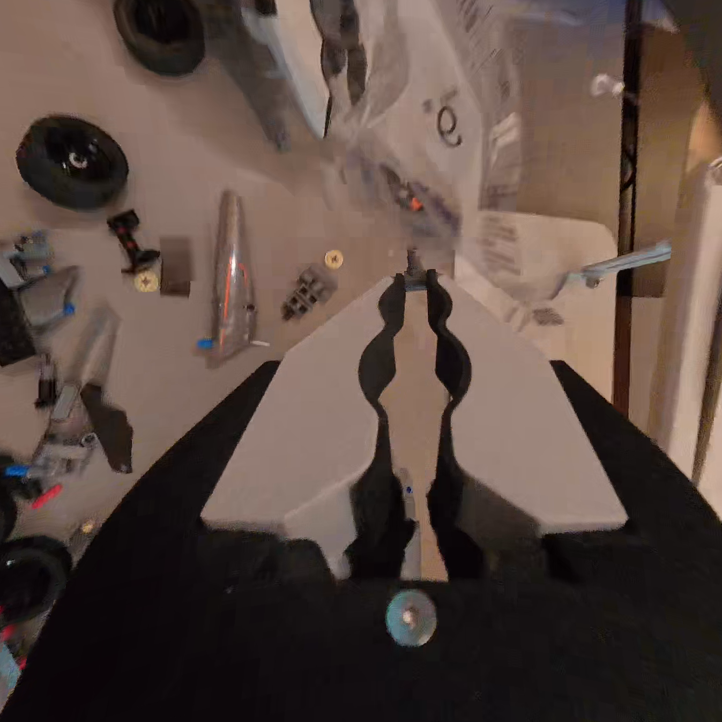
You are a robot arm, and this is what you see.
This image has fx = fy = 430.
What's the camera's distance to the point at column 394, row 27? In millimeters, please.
Roughly 172 mm
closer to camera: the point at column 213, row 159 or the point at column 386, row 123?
The point at column 386, row 123
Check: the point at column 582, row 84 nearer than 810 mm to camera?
Yes
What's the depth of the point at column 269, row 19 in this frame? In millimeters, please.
Roughly 193 mm
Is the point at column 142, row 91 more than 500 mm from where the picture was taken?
No
